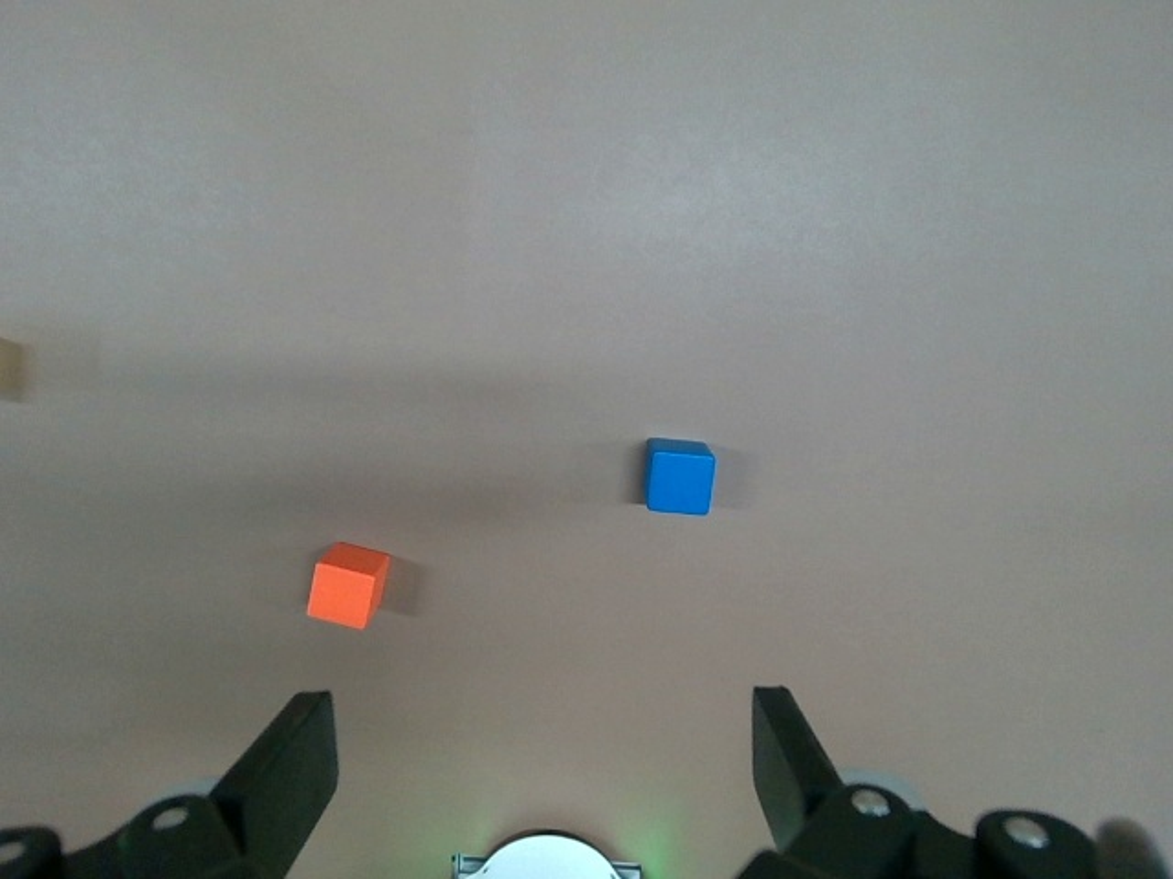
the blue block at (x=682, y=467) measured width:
5.1 centimeters
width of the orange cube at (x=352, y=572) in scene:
5.6 centimeters
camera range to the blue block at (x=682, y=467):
55.3 centimeters
